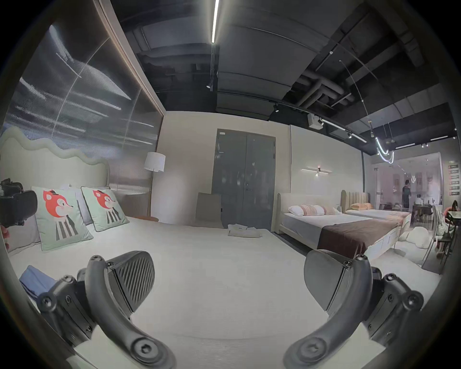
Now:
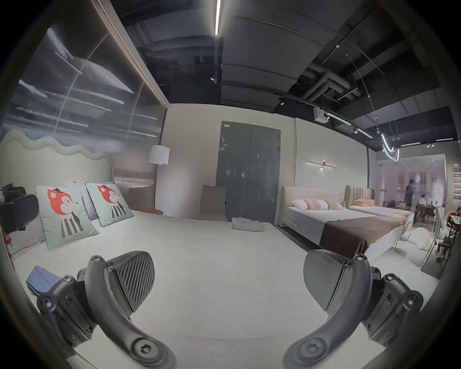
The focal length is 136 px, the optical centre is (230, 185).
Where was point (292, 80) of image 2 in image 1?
[286, 88]
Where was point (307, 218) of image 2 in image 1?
[304, 224]
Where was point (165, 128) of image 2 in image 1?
[161, 135]
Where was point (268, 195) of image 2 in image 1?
[264, 202]
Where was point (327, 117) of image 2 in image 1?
[321, 123]
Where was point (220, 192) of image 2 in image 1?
[216, 199]
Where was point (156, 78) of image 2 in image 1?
[153, 85]
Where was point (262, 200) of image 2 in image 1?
[258, 207]
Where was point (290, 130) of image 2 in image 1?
[285, 137]
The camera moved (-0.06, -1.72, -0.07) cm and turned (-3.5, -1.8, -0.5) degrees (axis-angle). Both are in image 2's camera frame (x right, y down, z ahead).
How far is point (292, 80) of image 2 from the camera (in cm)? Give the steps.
In image 1: (286, 88)
Lens distortion: too large to triangulate
Estimated depth ≈ 177.5 cm
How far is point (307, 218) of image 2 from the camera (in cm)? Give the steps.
In image 1: (304, 224)
Lens distortion: too large to triangulate
Estimated depth ≈ 201.6 cm
